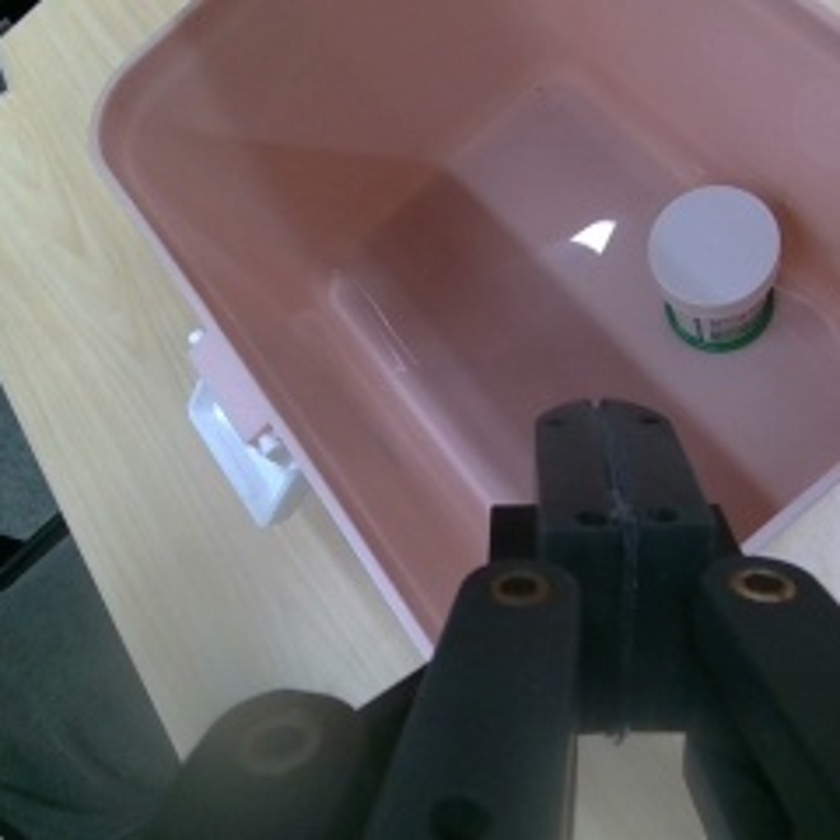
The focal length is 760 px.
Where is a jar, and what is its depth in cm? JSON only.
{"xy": [715, 246], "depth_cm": 23.3}
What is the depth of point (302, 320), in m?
0.32
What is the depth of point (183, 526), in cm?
33.2
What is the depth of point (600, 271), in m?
0.30
